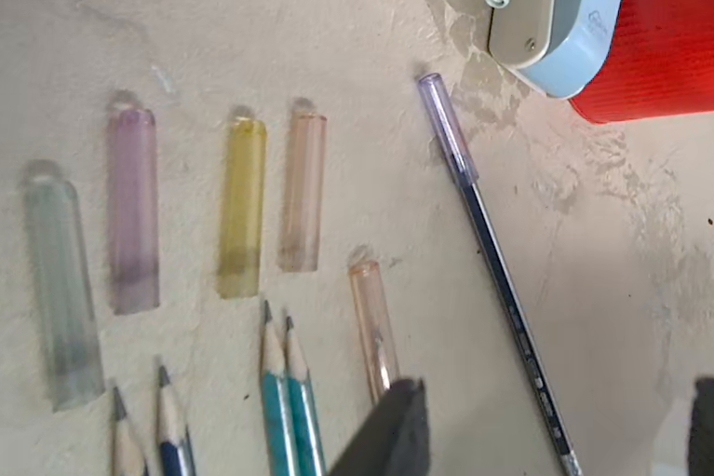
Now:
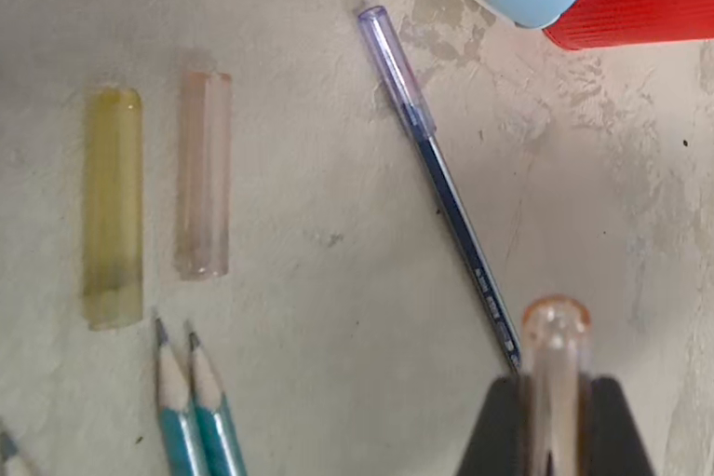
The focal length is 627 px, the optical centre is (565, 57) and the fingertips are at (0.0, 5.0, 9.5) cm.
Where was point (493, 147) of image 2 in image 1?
[527, 202]
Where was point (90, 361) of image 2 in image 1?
[218, 326]
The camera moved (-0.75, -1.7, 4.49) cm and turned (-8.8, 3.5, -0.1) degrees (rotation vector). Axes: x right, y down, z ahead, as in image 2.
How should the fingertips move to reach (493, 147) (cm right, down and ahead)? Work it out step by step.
Same point in image 1: (527, 202)
Lens distortion: small, but non-square pixels can throw off triangulation
Estimated depth ≈ 26.4 cm
Right of the camera ≈ -3.0 cm
Down from the camera ≈ 3.6 cm
From the fingertips = (right, down, depth) - fingertips = (-3.0, 3.6, 26.4) - (0.0, 5.0, 9.5) = (-3.0, -1.4, 16.9) cm
Between the fingers? no
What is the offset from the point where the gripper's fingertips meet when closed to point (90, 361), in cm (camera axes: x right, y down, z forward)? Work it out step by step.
Same point in image 1: (218, 326)
Lens distortion: small
Without the rotation = (218, 326) rotated by (8.8, -3.5, 0.1) degrees = (186, 225)
Parallax in y = 225 - 361 = -136 px
Pixels from centre = 225 - 57 = 168 px
Depth = (focal length × move down - pixels from centre × move ahead) / parallax = (627 × (-1.7) - 168 × 4.49) / (-136) = (-1065.9 - 754.32) / (-136) = -1820.22 / (-136) = 13.4 cm
Right of the camera ≈ -10.2 cm
Down from the camera ≈ 6.1 cm
From the fingertips = (right, down, depth) - fingertips = (-10.2, 6.1, 13.4) - (0.0, 5.0, 9.5) = (-10.2, 1.1, 3.9) cm
Between the fingers? no
